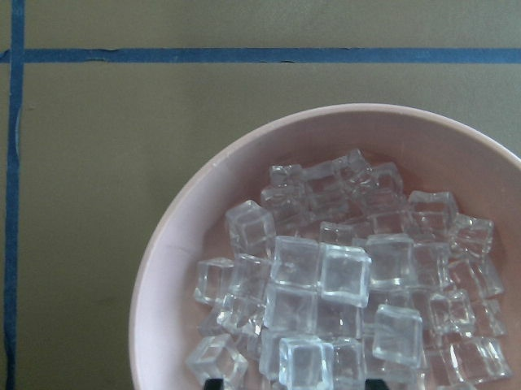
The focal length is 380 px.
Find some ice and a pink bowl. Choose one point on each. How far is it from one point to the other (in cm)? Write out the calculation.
Ice: pixel (346, 264), depth ≈ 18.8 cm
Pink bowl: pixel (440, 154), depth ≈ 18.1 cm
Difference across the image ≈ 7.0 cm
Depth difference = 18.8 - 18.1 = 0.7 cm
Total distance = sqrt(difference across the image^2 + depth difference^2) = sqrt(7.0^2 + 0.7^2) = 7.0 cm
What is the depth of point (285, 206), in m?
0.215
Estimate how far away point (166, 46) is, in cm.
26.2
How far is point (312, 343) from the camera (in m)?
0.188
